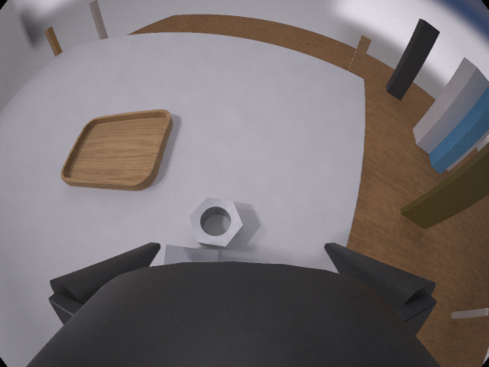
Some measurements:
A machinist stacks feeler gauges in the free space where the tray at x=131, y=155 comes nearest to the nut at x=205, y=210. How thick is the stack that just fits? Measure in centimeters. 6.5 cm
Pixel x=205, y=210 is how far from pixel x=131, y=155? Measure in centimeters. 12.5 cm
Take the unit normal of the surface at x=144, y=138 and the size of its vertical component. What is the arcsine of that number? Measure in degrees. 90 deg
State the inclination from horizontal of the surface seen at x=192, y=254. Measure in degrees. 0 deg
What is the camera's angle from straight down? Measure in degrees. 28 deg
